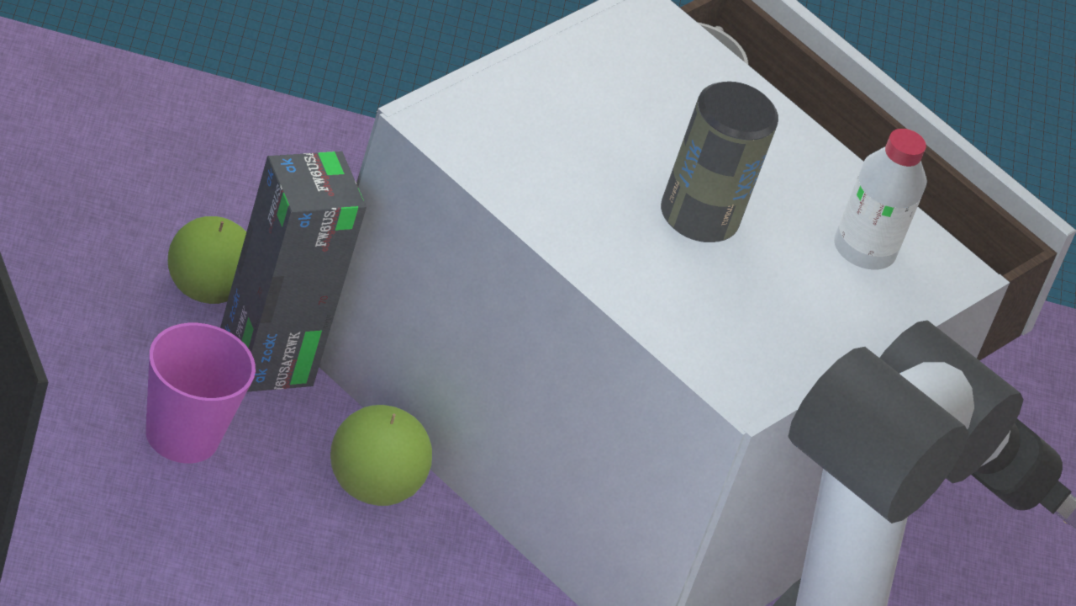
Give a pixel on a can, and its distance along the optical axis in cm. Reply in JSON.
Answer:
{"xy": [719, 162], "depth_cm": 357.6}

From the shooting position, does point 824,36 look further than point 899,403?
Yes

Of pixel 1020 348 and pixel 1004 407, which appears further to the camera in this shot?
pixel 1020 348

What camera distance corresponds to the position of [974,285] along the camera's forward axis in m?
3.682

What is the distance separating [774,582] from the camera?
3.749m

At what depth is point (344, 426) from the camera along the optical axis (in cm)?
371.3

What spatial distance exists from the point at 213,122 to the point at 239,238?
224mm

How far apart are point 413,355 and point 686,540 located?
30.5cm

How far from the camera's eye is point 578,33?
149.12 inches

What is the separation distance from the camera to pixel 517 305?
362.5 cm

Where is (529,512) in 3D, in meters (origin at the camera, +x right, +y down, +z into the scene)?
(-0.007, 0.171, 3.715)

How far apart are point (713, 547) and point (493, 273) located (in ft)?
0.920

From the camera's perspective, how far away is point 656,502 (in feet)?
11.802

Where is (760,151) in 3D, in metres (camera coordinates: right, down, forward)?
(0.175, -0.119, 3.577)

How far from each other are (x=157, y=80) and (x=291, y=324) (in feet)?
1.273

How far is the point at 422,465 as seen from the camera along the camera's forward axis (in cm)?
370.7

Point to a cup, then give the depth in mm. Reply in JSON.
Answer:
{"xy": [194, 389], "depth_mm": 3750}

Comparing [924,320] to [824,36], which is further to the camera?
[824,36]

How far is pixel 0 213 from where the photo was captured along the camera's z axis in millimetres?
3878
